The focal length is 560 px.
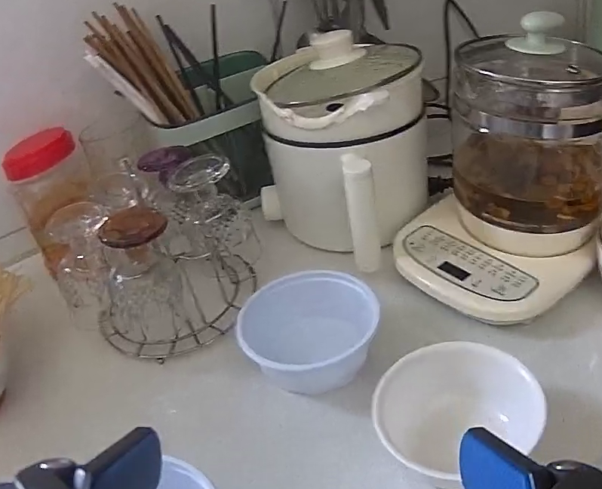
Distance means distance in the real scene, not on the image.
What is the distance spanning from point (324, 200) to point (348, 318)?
12.8 centimetres

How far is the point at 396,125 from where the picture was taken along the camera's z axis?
1.694 feet

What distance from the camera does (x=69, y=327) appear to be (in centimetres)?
57.1

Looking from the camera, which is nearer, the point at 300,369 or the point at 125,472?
the point at 125,472

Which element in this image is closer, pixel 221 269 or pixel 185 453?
pixel 185 453

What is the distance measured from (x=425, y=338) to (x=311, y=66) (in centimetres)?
28.6

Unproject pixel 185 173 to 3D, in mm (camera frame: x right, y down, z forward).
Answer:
(-110, -69, 523)

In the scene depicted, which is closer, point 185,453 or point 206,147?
point 185,453

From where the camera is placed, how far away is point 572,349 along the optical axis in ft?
1.421

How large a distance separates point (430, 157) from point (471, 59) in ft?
0.941

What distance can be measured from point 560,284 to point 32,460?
492 millimetres

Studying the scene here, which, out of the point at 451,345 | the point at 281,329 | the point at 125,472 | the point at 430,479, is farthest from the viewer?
the point at 281,329

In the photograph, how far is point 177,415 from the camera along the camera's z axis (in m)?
0.449

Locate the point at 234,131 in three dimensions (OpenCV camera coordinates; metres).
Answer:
(-0.077, -0.133, 0.643)

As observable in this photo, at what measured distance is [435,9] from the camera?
799 millimetres

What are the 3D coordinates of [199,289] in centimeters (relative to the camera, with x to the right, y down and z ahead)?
(-10.5, 4.6, 57.4)

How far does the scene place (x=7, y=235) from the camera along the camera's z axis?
677 millimetres

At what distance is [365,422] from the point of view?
41.3 centimetres

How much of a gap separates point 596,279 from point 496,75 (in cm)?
23.1

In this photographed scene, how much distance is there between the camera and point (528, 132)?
419 millimetres

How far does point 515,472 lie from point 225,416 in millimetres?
374

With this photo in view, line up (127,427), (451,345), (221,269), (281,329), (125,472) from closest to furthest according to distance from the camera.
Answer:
(125,472), (451,345), (127,427), (281,329), (221,269)

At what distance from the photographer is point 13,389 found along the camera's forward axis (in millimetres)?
503
